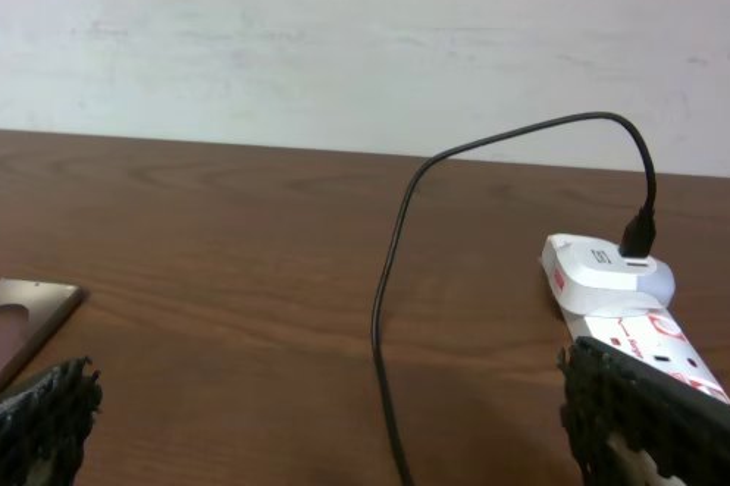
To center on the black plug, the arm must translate right.
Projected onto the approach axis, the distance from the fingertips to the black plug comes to 208 millimeters.
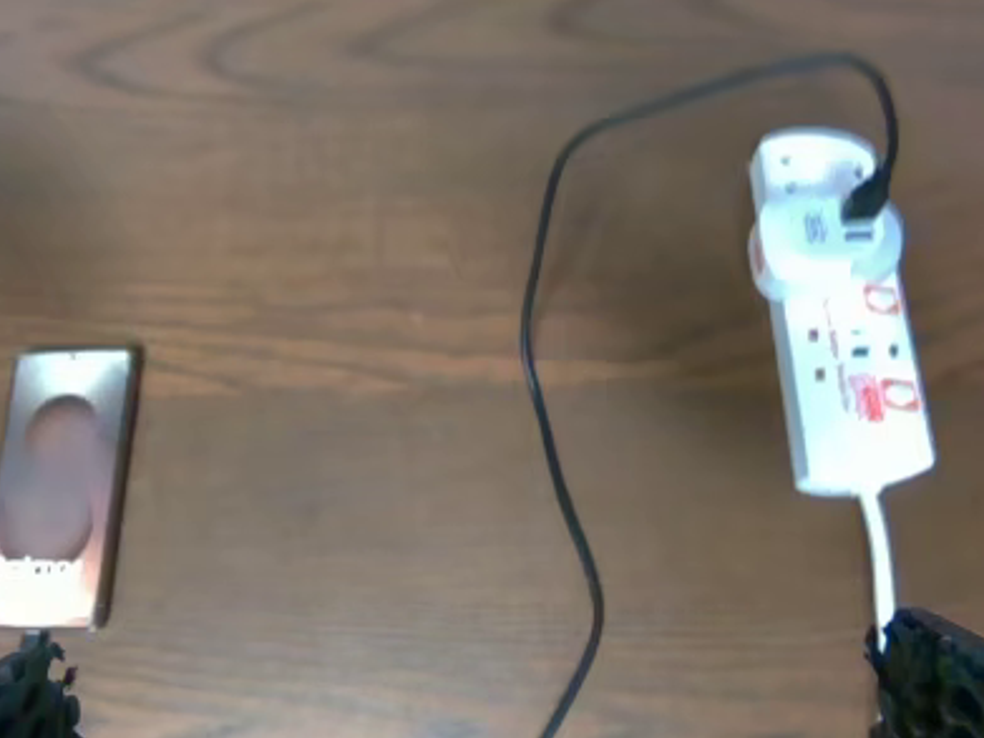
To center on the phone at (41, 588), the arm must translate left.
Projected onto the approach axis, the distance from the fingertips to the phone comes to 290 millimeters.
